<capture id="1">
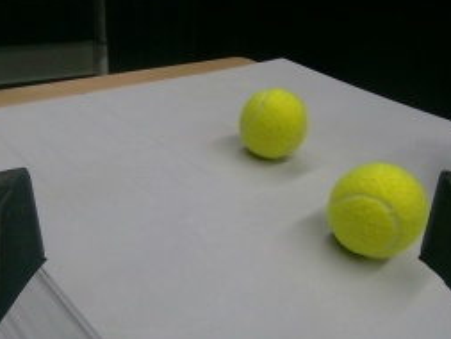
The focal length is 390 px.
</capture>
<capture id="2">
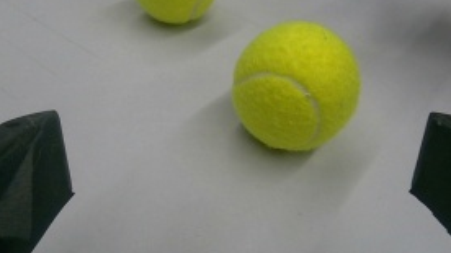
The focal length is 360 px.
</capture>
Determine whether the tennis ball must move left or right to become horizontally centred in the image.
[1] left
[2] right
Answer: 1
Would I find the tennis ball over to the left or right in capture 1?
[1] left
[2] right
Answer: 2
